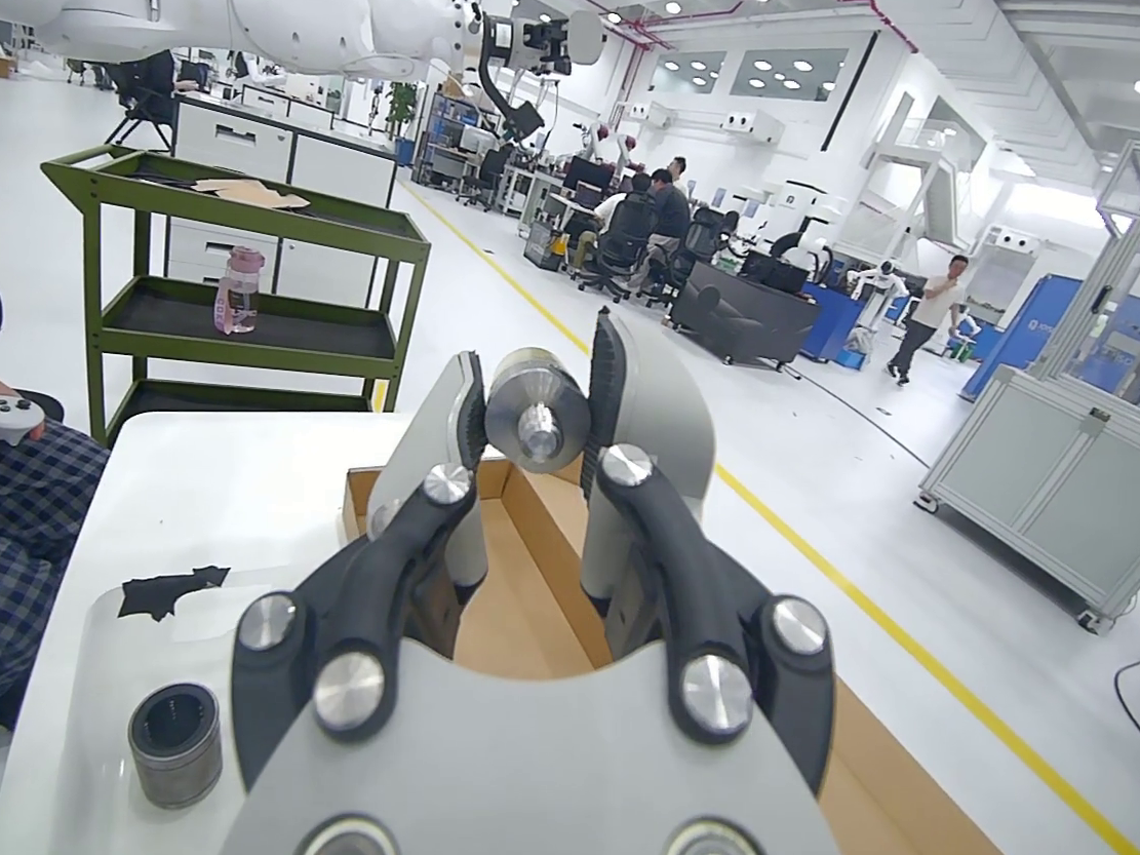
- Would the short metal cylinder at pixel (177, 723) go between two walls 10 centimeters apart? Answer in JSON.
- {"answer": true}
